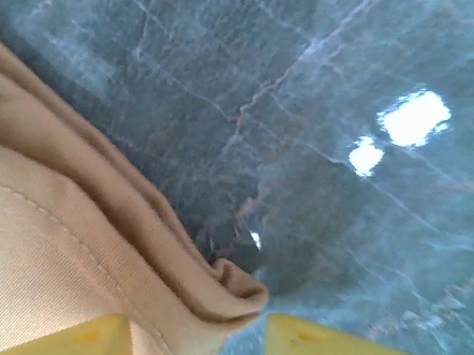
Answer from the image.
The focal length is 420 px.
Relative to the hand, does the orange fabric at (5, 227) fall on the left or right?
Left.
